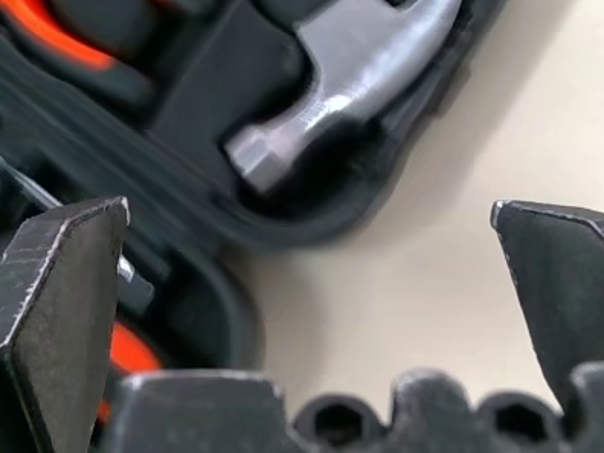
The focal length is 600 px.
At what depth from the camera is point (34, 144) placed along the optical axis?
0.199 metres

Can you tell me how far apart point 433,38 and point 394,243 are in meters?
0.059

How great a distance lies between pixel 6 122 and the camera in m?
0.204

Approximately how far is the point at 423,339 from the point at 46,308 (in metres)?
0.126

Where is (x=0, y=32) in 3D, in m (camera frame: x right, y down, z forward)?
(-0.108, -0.069, 0.207)

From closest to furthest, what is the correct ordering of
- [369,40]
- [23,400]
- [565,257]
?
[23,400]
[565,257]
[369,40]

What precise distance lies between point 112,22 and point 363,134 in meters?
0.094

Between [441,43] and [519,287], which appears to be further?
[441,43]

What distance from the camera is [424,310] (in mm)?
174

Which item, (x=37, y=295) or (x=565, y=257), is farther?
(x=565, y=257)

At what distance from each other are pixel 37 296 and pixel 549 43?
16.4 cm

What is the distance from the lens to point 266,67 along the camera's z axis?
178 millimetres

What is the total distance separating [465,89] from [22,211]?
148mm

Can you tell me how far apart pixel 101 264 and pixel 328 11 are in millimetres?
116

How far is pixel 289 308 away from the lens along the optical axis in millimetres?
183

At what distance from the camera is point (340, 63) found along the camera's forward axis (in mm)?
172

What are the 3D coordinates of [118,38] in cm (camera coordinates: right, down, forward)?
(-6.1, -6.3, 19.5)

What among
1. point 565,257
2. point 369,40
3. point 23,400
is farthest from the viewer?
point 369,40

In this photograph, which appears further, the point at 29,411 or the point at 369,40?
the point at 369,40

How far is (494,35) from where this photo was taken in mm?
181

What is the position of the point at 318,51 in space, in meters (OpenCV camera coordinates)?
(0.005, -0.051, 0.174)

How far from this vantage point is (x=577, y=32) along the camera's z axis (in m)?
0.176

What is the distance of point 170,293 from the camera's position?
0.187 m
